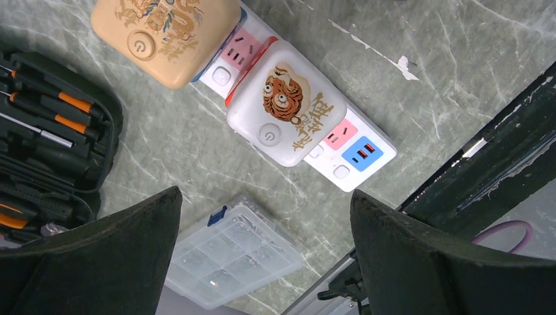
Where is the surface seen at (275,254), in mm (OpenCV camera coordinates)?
(-2, 131, 391)

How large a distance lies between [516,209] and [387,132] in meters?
0.223

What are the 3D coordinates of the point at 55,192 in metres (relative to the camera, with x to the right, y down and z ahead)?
(-0.294, 0.044, 0.371)

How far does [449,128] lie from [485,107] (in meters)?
0.041

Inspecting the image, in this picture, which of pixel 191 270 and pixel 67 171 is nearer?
pixel 67 171

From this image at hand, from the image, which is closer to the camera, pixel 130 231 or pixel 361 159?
pixel 130 231

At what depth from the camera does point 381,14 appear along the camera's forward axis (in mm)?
266

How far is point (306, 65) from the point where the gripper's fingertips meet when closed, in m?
0.073

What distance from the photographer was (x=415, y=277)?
7.8 centimetres

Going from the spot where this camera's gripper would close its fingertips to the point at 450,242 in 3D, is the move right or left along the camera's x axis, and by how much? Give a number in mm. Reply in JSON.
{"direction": "right", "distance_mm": 55}

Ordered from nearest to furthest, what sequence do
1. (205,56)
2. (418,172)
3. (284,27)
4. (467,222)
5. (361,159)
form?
(205,56) → (284,27) → (361,159) → (418,172) → (467,222)

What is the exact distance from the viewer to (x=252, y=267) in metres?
0.407

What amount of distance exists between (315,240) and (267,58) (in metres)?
0.337

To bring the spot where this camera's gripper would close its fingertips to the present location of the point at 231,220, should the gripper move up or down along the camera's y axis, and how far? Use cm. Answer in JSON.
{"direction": "down", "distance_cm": 6.1}

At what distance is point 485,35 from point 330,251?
338mm

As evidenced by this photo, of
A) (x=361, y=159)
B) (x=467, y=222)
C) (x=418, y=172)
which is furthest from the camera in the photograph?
(x=467, y=222)

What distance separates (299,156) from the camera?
0.179m

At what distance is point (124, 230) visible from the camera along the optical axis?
0.091 m

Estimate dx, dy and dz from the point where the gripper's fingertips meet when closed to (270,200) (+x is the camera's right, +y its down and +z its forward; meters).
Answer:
(-0.003, 0.040, 0.245)

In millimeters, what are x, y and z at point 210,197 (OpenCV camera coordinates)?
(-94, 53, 396)

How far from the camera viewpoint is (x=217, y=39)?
15.1cm

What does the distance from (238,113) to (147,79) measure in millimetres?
198

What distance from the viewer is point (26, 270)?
5.6 centimetres

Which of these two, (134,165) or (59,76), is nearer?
(59,76)

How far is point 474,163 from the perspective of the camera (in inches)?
13.65

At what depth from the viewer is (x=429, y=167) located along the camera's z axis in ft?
1.163

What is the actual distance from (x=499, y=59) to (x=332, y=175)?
205 millimetres
